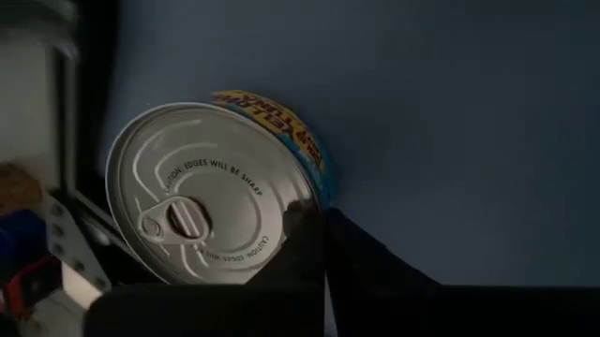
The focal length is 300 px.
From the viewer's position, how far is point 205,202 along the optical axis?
11.4cm

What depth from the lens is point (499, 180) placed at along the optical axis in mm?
105

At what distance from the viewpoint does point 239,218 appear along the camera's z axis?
0.367 ft

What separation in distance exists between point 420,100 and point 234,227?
0.08 metres

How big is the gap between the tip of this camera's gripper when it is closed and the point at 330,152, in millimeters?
31

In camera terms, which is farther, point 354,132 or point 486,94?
point 354,132

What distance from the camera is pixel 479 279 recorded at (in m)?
0.12

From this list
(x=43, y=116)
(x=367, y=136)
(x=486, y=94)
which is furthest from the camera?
(x=43, y=116)

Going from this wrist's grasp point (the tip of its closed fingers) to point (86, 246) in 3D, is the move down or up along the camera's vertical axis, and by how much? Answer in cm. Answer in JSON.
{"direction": "down", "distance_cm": 3.0}

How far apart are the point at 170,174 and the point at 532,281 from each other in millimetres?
144

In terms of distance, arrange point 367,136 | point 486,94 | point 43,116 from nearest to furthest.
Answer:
1. point 486,94
2. point 367,136
3. point 43,116

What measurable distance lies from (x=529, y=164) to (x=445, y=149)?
2.6 centimetres

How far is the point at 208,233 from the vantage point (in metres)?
0.12

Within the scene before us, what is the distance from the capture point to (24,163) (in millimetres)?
186

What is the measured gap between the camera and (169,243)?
12.5 cm

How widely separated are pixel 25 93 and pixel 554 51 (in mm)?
230

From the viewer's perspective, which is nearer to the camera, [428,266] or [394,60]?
[394,60]

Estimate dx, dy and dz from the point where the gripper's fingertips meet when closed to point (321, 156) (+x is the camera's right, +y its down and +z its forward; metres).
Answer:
(-0.003, -0.025, 0.008)

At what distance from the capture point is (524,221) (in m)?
0.11

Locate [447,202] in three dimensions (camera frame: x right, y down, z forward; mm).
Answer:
(55, 12, 114)

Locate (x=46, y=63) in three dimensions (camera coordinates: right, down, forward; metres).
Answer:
(-0.122, -0.052, 0.144)

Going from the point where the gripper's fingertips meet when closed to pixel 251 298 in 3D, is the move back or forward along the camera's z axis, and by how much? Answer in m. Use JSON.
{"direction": "back", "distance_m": 0.074}

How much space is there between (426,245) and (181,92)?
12.8cm

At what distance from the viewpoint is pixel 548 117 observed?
0.303ft

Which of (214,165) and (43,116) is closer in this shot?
(214,165)

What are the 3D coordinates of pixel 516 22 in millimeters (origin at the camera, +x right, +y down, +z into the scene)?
(62, -43, 87)

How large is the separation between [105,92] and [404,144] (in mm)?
153
